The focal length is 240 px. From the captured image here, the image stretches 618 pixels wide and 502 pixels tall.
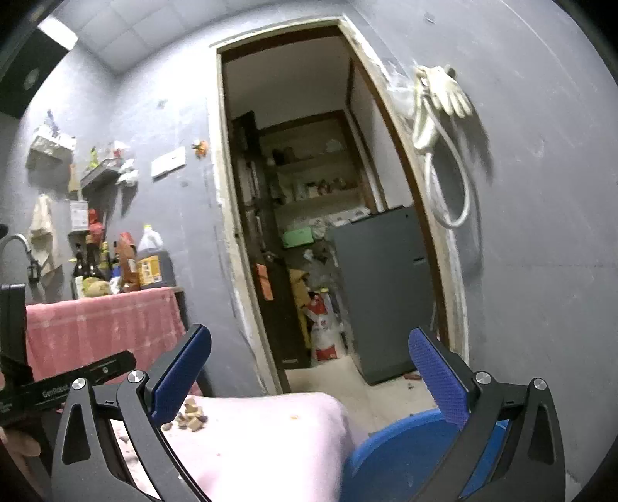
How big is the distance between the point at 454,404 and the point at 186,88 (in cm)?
130.7

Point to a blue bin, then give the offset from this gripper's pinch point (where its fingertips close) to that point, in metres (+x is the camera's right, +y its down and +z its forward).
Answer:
[398, 451], offset (0.156, 0.297, 0.153)

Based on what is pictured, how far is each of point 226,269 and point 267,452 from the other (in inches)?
25.18

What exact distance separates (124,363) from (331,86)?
7.153 ft

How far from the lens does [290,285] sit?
1654 millimetres

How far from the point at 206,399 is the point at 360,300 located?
2.783 ft

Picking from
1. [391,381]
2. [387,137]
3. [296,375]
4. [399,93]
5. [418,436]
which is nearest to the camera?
[418,436]

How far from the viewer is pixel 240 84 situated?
137.7 centimetres

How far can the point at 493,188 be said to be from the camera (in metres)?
0.515

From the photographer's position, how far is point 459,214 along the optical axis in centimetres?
68.8

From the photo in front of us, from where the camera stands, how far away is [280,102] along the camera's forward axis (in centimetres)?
175.3

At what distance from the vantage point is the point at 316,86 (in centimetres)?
160.8

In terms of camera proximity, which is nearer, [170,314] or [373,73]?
[170,314]

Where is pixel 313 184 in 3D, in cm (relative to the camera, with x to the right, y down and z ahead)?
(6.5, -65.8, 206.6)

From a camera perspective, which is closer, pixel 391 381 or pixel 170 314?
pixel 170 314

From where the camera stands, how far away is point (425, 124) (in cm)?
60.1

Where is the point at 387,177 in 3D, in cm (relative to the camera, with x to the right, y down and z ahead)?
(58.2, -57.1, 156.2)

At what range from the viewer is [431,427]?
28.2cm
